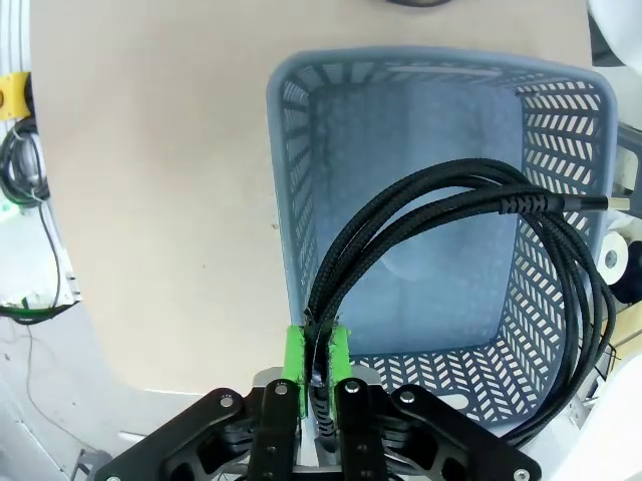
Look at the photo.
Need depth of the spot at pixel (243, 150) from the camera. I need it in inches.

approx. 12.4in

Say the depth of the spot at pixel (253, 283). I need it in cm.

approx. 36.7cm

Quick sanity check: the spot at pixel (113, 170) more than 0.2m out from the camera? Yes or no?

yes

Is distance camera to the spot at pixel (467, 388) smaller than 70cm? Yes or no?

yes

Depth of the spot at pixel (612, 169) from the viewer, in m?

approx. 0.187m

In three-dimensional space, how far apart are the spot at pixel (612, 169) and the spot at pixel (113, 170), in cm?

approx. 43.5cm

